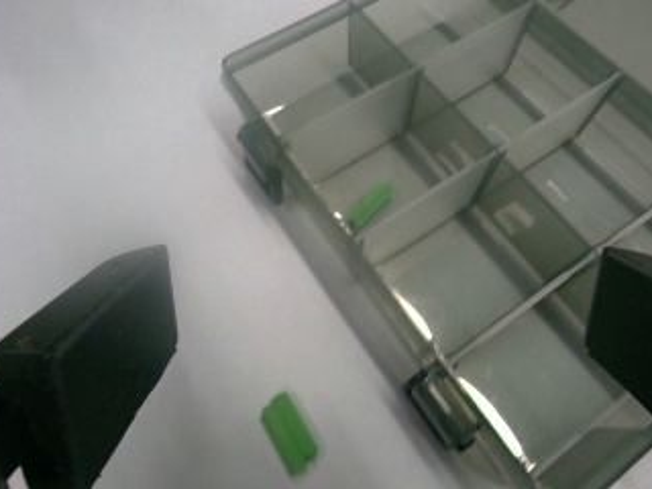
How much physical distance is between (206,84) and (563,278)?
0.190 m

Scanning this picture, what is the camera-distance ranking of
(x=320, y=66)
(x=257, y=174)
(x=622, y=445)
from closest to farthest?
(x=622, y=445), (x=257, y=174), (x=320, y=66)

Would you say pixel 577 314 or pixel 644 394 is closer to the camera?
pixel 644 394

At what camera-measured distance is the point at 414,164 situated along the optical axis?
0.670ft

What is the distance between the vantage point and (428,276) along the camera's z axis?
18.3 centimetres

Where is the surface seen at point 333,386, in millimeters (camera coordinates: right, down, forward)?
(3, 55, 171)

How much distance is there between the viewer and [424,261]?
0.185 metres

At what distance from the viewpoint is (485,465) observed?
0.156m

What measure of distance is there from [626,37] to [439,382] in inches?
8.49

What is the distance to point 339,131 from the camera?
0.587ft

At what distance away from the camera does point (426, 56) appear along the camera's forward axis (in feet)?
0.754

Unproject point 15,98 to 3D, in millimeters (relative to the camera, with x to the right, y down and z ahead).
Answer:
(-162, -76, 234)

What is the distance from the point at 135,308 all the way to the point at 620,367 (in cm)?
8.8

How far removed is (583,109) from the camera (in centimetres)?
17.4

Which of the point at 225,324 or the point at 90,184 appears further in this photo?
the point at 90,184

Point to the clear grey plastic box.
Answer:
(518, 223)

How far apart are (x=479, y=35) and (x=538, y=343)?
0.127 meters

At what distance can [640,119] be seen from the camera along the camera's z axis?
17.2 cm
